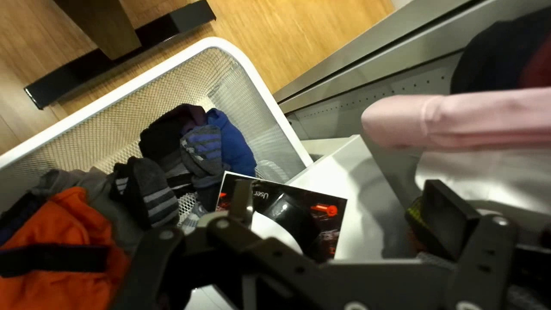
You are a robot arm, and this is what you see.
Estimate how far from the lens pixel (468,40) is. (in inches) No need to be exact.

14 in

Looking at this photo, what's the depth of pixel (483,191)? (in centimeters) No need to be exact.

21 cm

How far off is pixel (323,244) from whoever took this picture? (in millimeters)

354 mm

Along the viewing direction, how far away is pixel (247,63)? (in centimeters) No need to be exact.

38 cm

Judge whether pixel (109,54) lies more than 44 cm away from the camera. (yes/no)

Yes

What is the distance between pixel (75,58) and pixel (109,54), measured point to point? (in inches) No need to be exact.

12 in

